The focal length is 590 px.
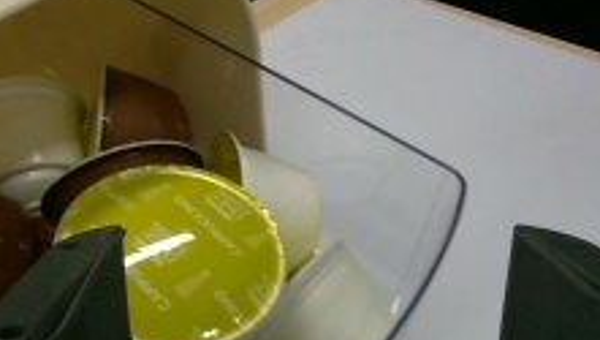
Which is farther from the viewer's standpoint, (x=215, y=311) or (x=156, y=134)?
(x=156, y=134)

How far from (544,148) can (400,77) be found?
12.2 cm

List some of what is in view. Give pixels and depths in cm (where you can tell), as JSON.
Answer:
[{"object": "yellow lid", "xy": [188, 254], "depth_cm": 13.4}, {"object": "clear tray", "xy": [400, 221]}]

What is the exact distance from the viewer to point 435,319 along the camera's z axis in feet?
0.989

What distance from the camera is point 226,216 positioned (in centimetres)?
14.3

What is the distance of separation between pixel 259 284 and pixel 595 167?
31.9 cm

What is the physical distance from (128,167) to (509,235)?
248mm

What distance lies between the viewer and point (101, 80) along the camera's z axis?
18.6cm

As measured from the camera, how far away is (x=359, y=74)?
47.1 cm

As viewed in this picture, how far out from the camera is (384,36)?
20.22 inches

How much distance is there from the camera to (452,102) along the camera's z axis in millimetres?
440

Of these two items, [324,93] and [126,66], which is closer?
[126,66]

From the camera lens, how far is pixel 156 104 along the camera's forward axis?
19.3 cm

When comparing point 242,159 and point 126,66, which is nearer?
point 242,159

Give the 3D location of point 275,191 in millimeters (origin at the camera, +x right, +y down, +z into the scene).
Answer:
(-7, 6, 169)

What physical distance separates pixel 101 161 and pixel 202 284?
0.053 m

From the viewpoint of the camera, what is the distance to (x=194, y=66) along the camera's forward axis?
201mm

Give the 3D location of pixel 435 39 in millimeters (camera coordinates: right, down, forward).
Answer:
(111, -107, 504)
